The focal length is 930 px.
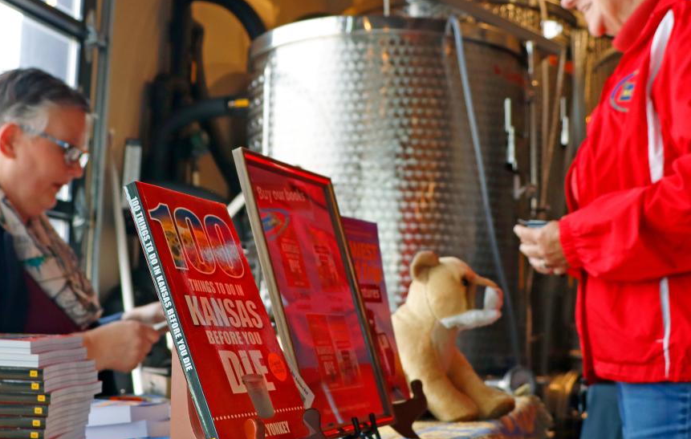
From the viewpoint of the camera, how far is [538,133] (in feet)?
10.4

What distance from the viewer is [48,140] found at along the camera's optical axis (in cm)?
213

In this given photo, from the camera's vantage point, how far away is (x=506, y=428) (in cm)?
175

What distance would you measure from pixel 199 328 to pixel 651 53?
1059mm

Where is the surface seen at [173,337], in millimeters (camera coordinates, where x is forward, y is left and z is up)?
(888, 165, -113)

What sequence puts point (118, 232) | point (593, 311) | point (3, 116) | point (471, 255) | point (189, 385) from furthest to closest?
point (118, 232) → point (471, 255) → point (3, 116) → point (593, 311) → point (189, 385)

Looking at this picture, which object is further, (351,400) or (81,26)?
(81,26)

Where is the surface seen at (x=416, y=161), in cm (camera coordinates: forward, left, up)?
(279, -21, 17)

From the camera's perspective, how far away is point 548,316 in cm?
346

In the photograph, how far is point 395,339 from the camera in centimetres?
153

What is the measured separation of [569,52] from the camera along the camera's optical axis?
4.14 m

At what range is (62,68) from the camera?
3366 millimetres

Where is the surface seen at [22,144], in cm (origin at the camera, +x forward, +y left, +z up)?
(213, 75, 17)

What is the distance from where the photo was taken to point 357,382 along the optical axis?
4.10ft

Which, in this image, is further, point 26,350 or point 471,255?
point 471,255

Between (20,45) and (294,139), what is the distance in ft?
3.43

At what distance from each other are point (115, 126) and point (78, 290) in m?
1.37

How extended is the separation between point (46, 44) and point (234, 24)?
1205 mm

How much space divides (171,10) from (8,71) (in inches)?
67.2

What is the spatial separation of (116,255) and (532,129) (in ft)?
5.26

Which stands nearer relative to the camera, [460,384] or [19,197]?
[460,384]

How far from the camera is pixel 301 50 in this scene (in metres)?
2.94

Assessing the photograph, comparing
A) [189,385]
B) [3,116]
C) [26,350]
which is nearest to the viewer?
[189,385]
